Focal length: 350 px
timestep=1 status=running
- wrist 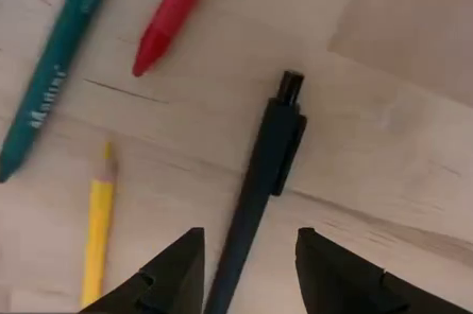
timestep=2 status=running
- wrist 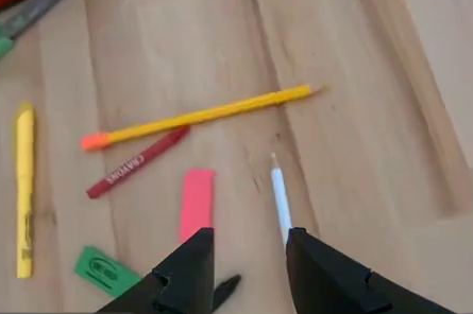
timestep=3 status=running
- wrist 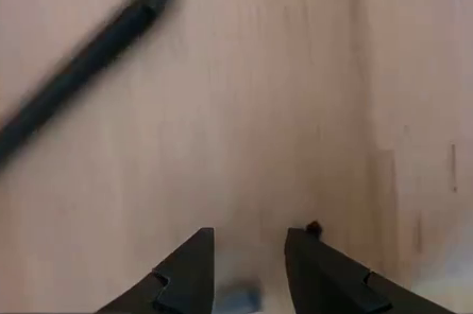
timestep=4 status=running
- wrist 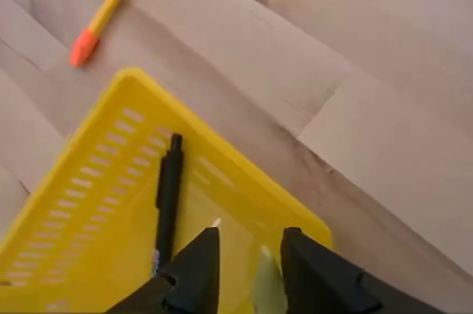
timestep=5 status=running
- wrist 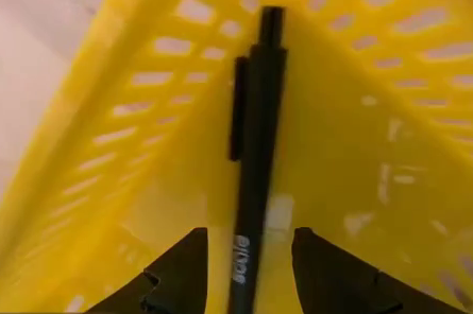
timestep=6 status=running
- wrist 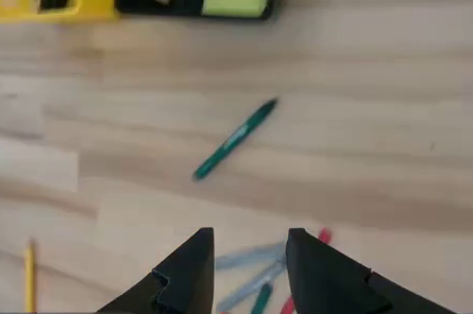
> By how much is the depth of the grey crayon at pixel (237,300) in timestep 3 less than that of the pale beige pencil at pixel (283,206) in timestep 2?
11.0 centimeters
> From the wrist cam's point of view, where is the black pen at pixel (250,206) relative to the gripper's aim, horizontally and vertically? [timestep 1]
0.0 centimeters left, 0.5 centimeters up
